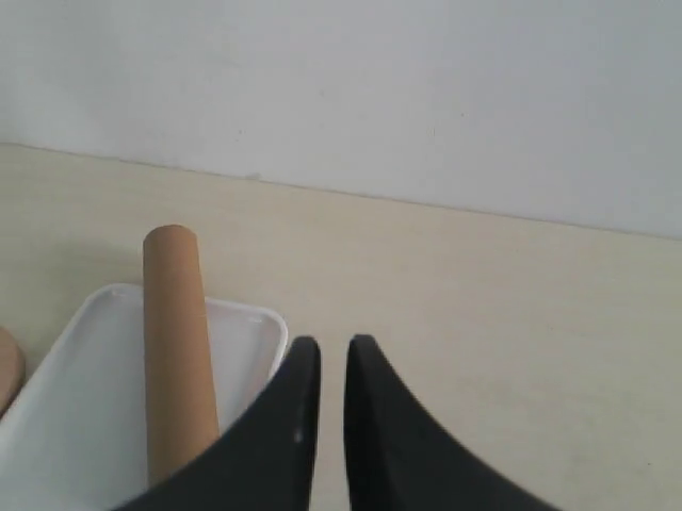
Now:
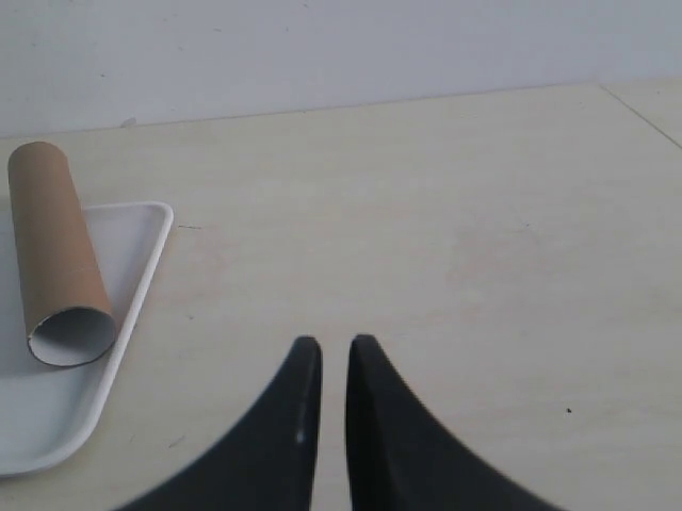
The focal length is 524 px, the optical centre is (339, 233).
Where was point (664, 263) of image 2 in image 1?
out of view
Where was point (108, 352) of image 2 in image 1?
out of view
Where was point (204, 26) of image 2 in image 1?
[351, 118]
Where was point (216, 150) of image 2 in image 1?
[334, 242]
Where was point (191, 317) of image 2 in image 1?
hidden
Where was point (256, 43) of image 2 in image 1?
[398, 142]
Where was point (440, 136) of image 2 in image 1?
[568, 290]
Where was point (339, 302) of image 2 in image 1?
out of view
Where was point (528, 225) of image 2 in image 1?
[650, 463]
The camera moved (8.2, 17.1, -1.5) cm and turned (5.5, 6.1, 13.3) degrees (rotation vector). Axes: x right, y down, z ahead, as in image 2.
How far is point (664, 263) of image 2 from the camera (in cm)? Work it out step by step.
Same point in image 1: out of view, so can't triangulate
Estimated depth ≈ 38.7 cm
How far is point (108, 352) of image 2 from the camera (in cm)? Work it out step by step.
Same point in image 1: out of view, so can't triangulate
Estimated depth ≈ 35.7 cm
